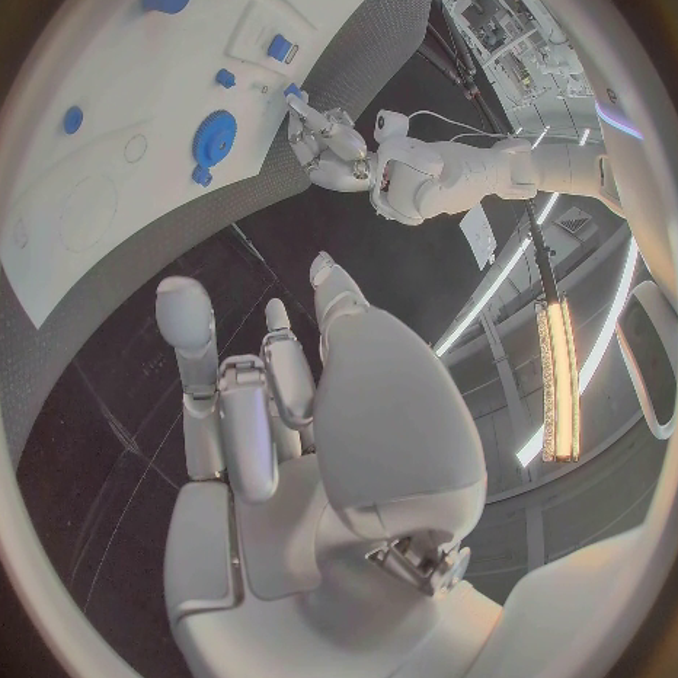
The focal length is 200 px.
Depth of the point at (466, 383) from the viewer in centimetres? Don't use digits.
two hundred thirty-nine centimetres
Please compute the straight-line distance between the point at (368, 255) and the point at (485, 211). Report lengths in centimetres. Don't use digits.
seventy-nine centimetres
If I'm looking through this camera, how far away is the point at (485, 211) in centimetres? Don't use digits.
ninety centimetres
